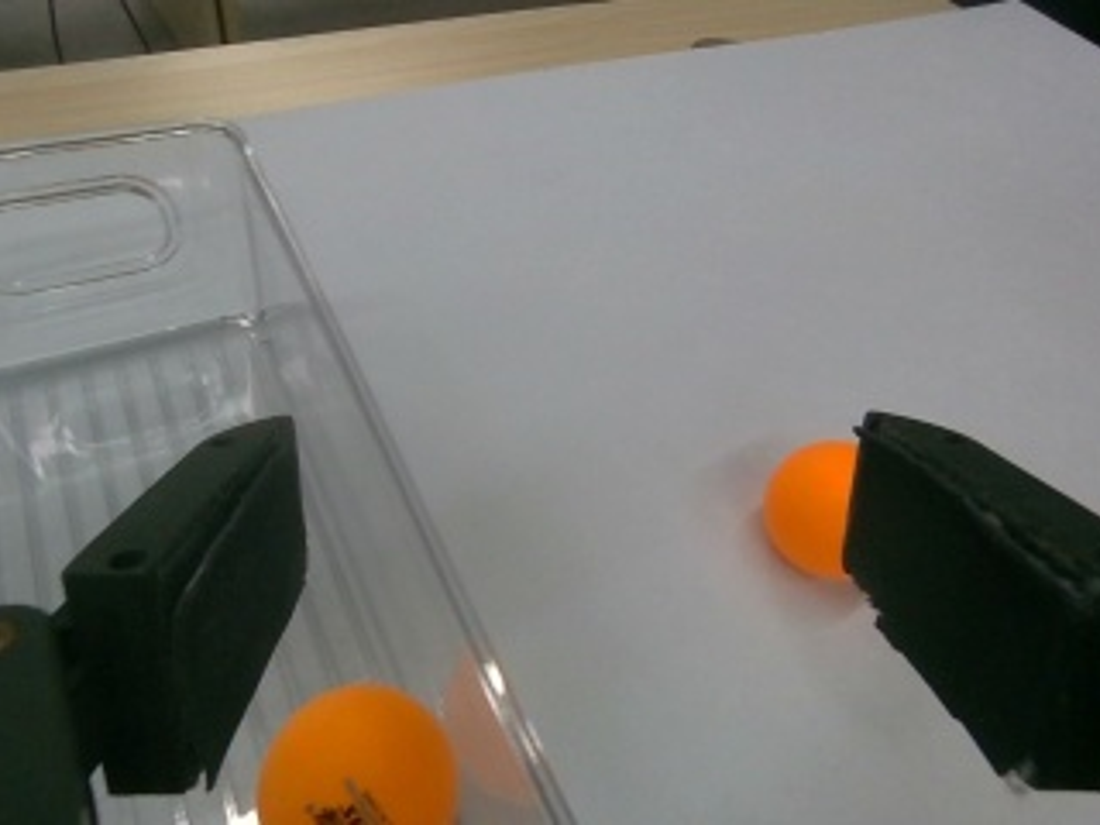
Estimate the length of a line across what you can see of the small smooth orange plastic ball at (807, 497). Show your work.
Actual size ≈ 3.5 cm
Edges: (801, 567), (813, 444)
Size in the image = √((813 - 801)² + (567 - 444)²) = 124 px
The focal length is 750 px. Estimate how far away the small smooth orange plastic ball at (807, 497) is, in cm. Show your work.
Distance = focal length × actual size / size in the image = 750 × 3.5 / 124 = 21.2 cm
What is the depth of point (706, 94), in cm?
39.0
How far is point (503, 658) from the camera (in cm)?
19.8
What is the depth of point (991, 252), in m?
0.339
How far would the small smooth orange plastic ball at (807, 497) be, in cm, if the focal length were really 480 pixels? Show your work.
Distance = focal length × actual size / size in the image = 480 × 3.5 / 124 = 13.5 cm
